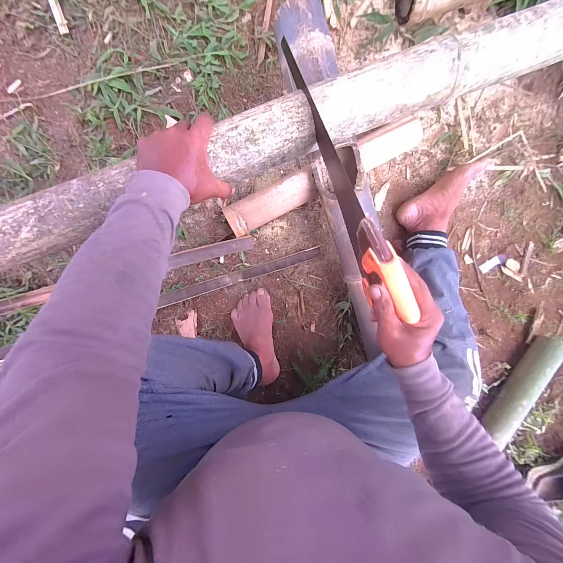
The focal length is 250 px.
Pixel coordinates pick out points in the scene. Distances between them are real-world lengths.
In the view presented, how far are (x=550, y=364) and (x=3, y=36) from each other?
1489 mm

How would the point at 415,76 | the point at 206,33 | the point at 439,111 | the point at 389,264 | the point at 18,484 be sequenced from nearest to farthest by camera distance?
the point at 18,484
the point at 389,264
the point at 415,76
the point at 206,33
the point at 439,111

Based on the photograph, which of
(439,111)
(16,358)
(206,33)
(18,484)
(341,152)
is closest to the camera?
(18,484)

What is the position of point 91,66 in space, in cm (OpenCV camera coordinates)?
(-41.0, -46.4, 53.5)

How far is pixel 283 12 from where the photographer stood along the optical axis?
17.00 inches

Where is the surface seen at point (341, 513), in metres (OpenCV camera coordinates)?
(0.044, 0.167, 0.179)

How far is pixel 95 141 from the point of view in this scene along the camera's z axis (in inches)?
21.07

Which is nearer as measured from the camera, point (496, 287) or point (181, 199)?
point (181, 199)

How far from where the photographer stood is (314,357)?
635 mm

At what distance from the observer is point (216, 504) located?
167mm

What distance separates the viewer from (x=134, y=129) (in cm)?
55.2

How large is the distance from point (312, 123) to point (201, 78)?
1.176 ft

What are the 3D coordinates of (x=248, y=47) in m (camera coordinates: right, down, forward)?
(-0.075, -0.535, 0.568)

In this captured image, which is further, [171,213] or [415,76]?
[415,76]

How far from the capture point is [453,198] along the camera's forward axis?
1.879 feet

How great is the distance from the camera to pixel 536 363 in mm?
672

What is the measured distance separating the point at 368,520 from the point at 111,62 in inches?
33.38

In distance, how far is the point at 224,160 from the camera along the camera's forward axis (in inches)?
14.60

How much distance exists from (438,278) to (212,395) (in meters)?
0.501

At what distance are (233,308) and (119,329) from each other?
1.266ft

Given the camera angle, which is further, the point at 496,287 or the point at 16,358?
the point at 496,287

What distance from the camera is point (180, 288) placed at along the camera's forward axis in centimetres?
58.0

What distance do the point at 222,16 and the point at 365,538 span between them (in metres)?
0.875
